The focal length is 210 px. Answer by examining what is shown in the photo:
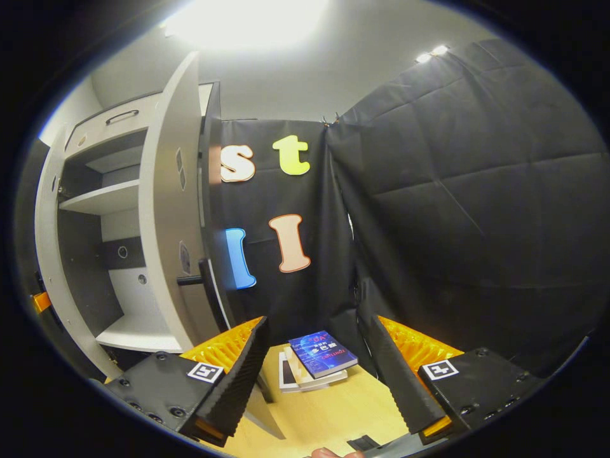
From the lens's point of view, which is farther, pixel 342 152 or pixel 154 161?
pixel 342 152

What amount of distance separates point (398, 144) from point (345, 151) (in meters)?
0.353

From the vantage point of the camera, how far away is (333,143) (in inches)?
41.33

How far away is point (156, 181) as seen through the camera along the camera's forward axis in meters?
0.126

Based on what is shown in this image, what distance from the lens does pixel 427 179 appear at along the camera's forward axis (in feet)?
1.829

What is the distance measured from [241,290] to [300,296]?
0.988 ft

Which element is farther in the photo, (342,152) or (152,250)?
(342,152)

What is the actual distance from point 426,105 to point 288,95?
924 mm

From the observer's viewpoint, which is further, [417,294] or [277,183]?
[277,183]

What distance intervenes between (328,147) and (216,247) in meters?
0.988

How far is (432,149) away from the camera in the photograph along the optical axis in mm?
520

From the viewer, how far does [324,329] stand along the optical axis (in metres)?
1.003

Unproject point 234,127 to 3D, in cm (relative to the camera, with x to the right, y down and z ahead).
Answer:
(-39.4, -62.3, 93.4)

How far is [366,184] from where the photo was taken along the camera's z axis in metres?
0.837

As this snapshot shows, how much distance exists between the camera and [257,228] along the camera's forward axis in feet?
3.039

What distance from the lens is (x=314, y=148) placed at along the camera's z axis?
43.30 inches

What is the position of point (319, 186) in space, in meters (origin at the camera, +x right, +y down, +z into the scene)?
(0.076, -0.264, 1.078)

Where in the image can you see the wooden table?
(337, 413)
